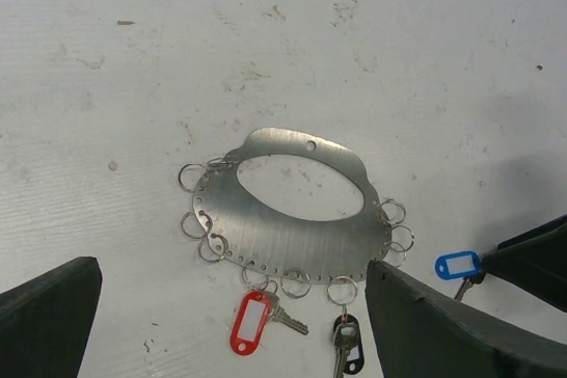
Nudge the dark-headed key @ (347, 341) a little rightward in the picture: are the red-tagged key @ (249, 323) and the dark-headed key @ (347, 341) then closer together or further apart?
Further apart
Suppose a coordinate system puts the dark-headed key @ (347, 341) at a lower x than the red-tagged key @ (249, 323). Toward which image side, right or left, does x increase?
Left
